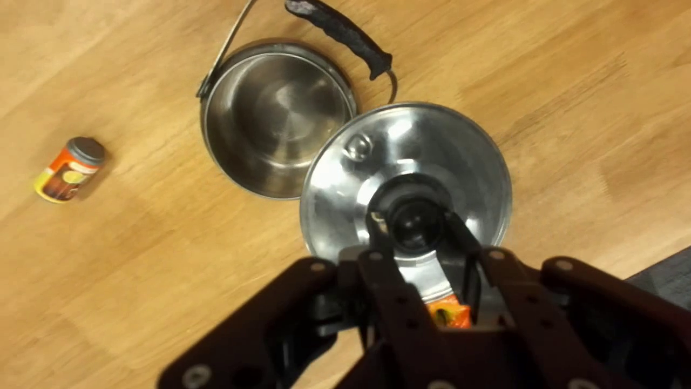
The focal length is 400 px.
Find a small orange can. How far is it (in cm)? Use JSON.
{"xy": [70, 170], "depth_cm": 31.2}
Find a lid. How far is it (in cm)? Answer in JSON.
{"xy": [459, 148], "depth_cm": 17.3}
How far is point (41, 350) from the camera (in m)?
0.409
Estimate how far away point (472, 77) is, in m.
0.328
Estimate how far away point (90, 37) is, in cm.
30.1
